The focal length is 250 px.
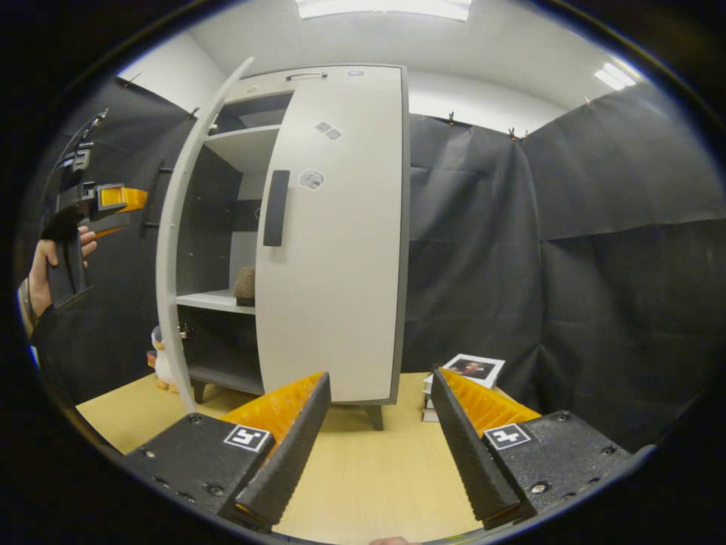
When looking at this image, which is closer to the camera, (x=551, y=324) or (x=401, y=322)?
(x=401, y=322)

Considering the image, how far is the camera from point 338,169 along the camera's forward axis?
0.399 m

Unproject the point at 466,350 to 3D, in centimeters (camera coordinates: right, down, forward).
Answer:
(47.0, 39.9, 97.5)

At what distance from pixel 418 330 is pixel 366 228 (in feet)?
2.387

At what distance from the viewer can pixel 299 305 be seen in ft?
1.312

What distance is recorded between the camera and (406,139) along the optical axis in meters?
0.422

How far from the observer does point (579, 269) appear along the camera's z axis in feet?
2.362

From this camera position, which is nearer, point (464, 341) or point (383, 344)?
point (383, 344)

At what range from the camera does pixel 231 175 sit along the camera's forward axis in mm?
627

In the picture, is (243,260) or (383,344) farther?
(243,260)

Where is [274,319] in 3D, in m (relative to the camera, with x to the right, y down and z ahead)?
(-0.154, 0.091, 0.395)

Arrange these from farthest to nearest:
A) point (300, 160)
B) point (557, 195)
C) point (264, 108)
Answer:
point (557, 195) → point (264, 108) → point (300, 160)

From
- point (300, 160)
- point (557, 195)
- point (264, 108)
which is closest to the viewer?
point (300, 160)

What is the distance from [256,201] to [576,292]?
1312mm

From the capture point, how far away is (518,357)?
3.064 feet

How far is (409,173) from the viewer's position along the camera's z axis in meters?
0.425

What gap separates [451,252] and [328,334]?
760mm

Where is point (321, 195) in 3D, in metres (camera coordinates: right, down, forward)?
(-0.073, -0.150, 0.396)

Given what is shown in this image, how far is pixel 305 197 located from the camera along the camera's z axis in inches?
15.46

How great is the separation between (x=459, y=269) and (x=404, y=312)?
0.656 m

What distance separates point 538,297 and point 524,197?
561mm

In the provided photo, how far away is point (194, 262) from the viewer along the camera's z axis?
507 mm

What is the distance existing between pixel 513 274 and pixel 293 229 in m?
0.982
